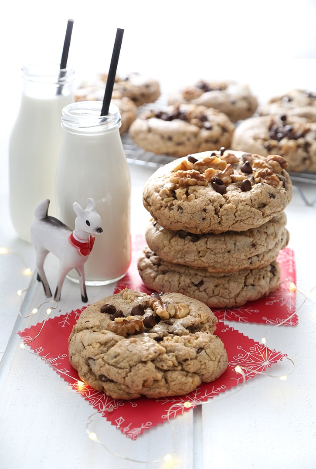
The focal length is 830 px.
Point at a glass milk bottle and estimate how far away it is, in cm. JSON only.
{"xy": [98, 183], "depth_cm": 61.4}
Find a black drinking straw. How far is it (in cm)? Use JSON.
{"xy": [112, 73], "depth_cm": 59.2}
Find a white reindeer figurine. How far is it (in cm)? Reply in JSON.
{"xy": [64, 242], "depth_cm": 60.3}
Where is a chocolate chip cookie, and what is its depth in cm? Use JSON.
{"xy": [146, 344], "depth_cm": 53.7}
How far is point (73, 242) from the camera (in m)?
0.599
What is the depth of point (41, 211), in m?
0.614
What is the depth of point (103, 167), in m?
0.613
